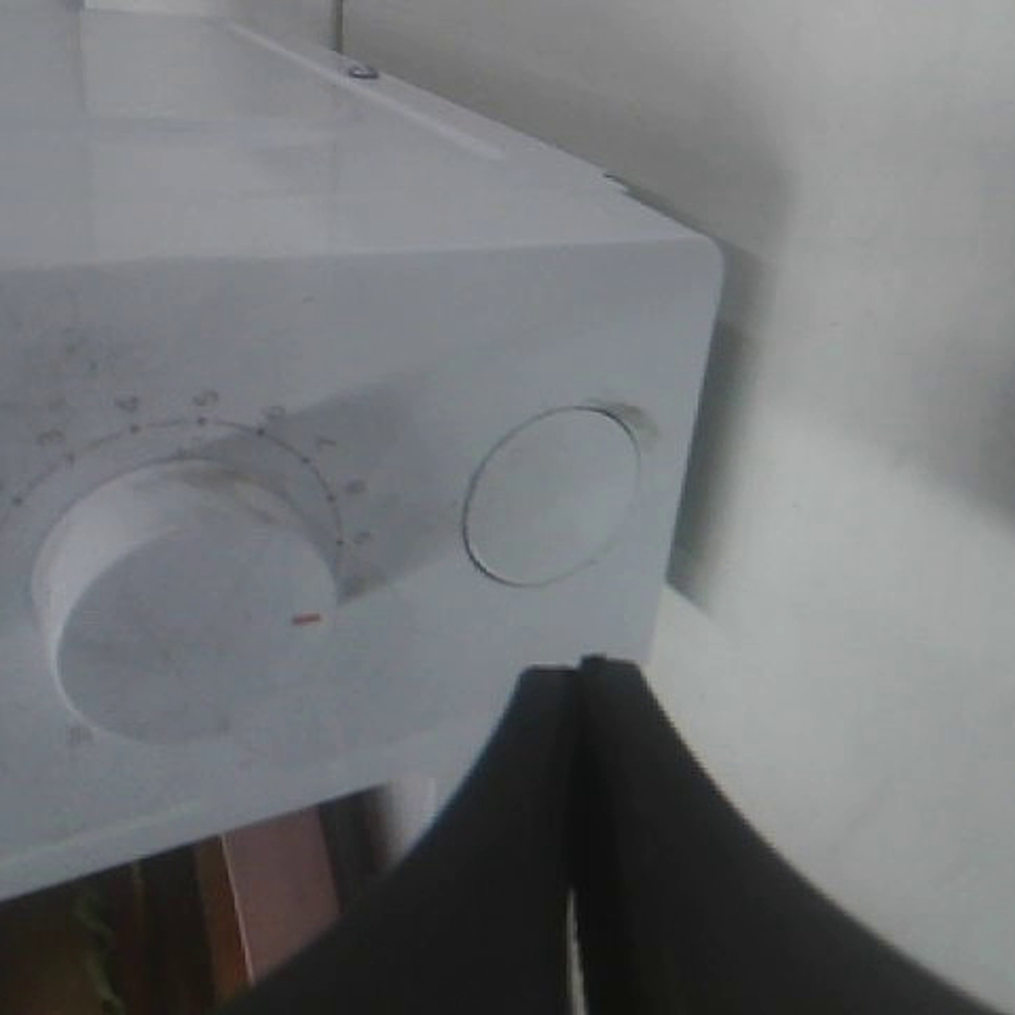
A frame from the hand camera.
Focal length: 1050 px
**Question:** Would you mind estimating how wide the round button is in centimeters?
**Answer:** Roughly 3.5 centimetres.

**Question:** What's the straight distance from the round button at (552, 491) over to the knob at (185, 605) in centimeters?
**Answer:** Roughly 6.4 centimetres.

